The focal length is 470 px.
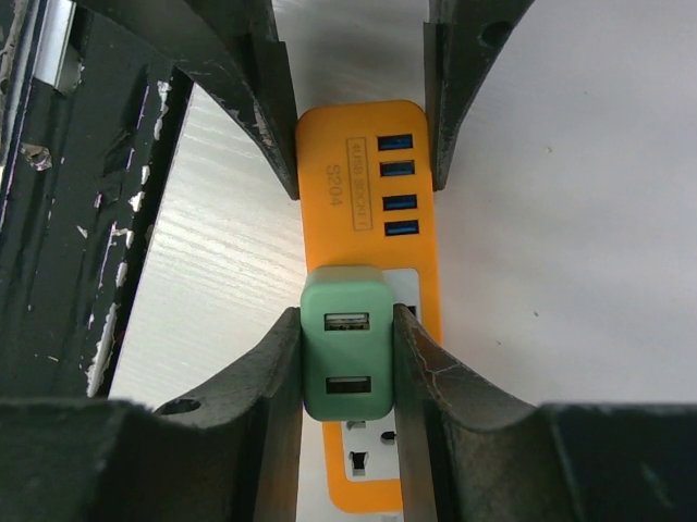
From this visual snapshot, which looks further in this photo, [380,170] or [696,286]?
[696,286]

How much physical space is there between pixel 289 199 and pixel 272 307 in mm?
48

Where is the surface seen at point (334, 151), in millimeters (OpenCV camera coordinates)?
(-5, -39, 169)

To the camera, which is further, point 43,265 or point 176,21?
point 43,265

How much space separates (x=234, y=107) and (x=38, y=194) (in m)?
0.126

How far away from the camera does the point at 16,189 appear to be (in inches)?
8.18

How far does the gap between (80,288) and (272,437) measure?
0.589ft

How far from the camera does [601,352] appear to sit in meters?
0.205

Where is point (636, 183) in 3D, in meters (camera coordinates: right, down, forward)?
(0.121, -0.033, 0.195)

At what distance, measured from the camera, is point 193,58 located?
0.387 ft

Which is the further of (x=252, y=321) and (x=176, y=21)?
(x=252, y=321)

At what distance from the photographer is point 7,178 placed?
0.207 metres

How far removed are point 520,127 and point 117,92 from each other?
17.1cm

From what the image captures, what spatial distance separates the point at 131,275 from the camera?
0.697 ft

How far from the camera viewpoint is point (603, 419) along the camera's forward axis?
0.034m

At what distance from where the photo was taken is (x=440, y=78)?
0.438 ft

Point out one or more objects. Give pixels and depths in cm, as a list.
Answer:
- orange plastic power strip (365, 245): 17.2 cm

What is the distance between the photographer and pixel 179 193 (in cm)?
20.6
